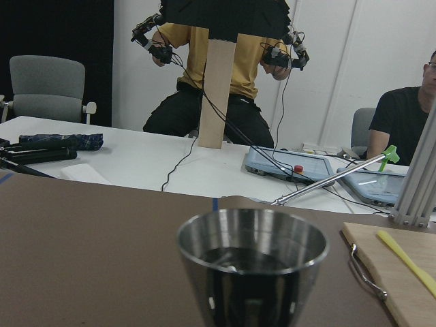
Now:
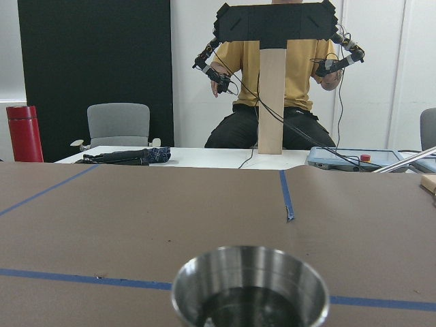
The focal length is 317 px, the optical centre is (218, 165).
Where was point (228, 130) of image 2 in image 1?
[169, 113]
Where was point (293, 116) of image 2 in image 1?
[238, 105]
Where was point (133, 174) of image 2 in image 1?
[53, 196]
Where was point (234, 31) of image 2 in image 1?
[182, 14]
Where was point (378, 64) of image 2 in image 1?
[324, 54]
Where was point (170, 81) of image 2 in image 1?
[111, 40]
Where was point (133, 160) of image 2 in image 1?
[58, 150]
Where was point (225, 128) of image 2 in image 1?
[166, 110]
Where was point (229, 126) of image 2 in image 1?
[170, 108]
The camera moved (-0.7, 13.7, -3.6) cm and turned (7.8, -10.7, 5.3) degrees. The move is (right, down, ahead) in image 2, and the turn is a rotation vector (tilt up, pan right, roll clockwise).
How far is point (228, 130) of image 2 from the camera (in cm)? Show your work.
In image 1: (169, 113)
Lens distortion: small
With the camera's turn undone = (169, 113) rotated by (-7.8, 10.7, -5.3) degrees = (226, 159)
Parallax in y = 159 - 130 = 29 px
Pixels from centre = 159 - 165 = -6 px
Depth = (focal length * move down - pixels from centre * move ahead) / parallax = (317 * 13.7 - (-6) * (-3.6)) / 29 = (4342.9 - 21.6) / 29 = 4321.3 / 29 = 149.0 cm
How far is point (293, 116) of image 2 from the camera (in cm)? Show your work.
In image 1: (238, 105)
Lens distortion: small
With the camera's turn undone = (238, 105) rotated by (-7.8, 10.7, -5.3) degrees = (294, 143)
Parallax in y = 143 - 116 = 27 px
Pixels from centre = 143 - 165 = -22 px
Depth = (focal length * move down - pixels from centre * move ahead) / parallax = (317 * 13.7 - (-22) * (-3.6)) / 27 = (4342.9 - 79.2) / 27 = 4263.7 / 27 = 157.9 cm
